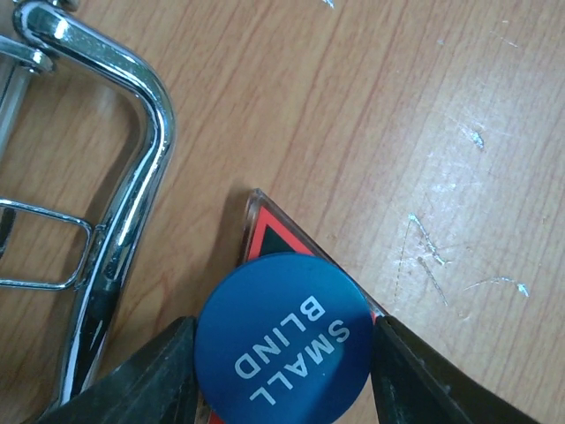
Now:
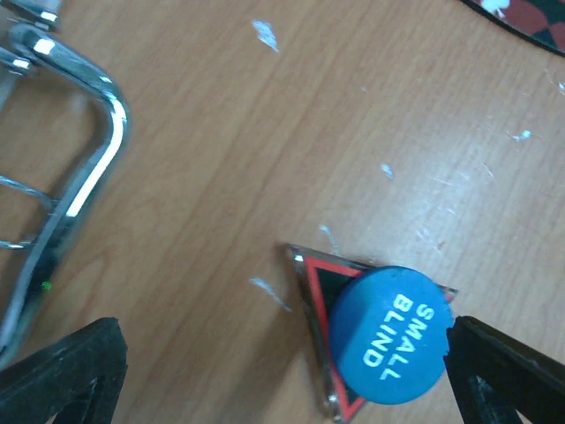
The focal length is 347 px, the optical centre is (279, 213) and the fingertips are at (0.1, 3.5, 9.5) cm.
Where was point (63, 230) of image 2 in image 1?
[110, 260]
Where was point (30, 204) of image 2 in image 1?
[69, 234]
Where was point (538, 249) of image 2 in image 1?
out of view
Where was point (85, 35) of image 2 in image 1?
[102, 10]
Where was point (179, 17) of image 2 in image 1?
out of view
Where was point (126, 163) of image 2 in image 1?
[173, 169]
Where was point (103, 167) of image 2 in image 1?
[146, 177]
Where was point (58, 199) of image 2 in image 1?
[100, 223]
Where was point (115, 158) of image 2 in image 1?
[158, 164]
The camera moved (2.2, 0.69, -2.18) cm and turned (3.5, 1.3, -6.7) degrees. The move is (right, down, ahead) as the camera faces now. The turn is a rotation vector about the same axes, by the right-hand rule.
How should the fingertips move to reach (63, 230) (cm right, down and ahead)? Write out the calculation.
In image 1: (110, 260)
Lens distortion: small
Corrected for the turn = (110, 260) rotated by (-3.5, -1.3, 6.7) degrees = (93, 261)
Shift in y = 261 − 230 = 31 px
Pixels from centre = 261 − 213 = 48 px
Depth = (focal length × move down − pixels from centre × move ahead) / shift = (347 × 0.69 − 48 × (-2.18)) / 31 = (239.43 − (-104.64)) / 31 = 344.07 / 31 = 11.1 cm
Right of the camera = (x − centre x) × depth / focal length = (63 − 279) × 11.1 / 347 = -6.9 cm
Down from the camera = (y − centre y) × depth / focal length = (230 − 213) × 11.1 / 347 = 0.5 cm
From the fingertips = (right, down, depth) − fingertips = (-6.9, 0.5, 11.1) − (0.1, 3.5, 9.5) = (-7.0, -3.0, 1.6) cm
Between the fingers? no
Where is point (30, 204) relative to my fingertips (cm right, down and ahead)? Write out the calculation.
In image 1: (69, 234)
Lens distortion: small
Corrected for the turn = (69, 234) rotated by (-3.5, -1.3, 6.7) degrees = (55, 230)
Shift in y = 230 − 204 = 26 px
Pixels from centre = 230 − 213 = 17 px
Depth = (focal length × move down − pixels from centre × move ahead) / shift = (347 × 0.69 − 17 × (-2.18)) / 26 = (239.43 − (-37.06)) / 26 = 276.49 / 26 = 10.6 cm
Right of the camera = (x − centre x) × depth / focal length = (30 − 279) × 10.6 / 347 = -7.6 cm
Down from the camera = (y − centre y) × depth / focal length = (204 − 213) × 10.6 / 347 = -0.3 cm
From the fingertips = (right, down, depth) − fingertips = (-7.6, -0.3, 10.6) − (0.1, 3.5, 9.5) = (-7.7, -3.8, 1.1) cm
Between the fingers? no
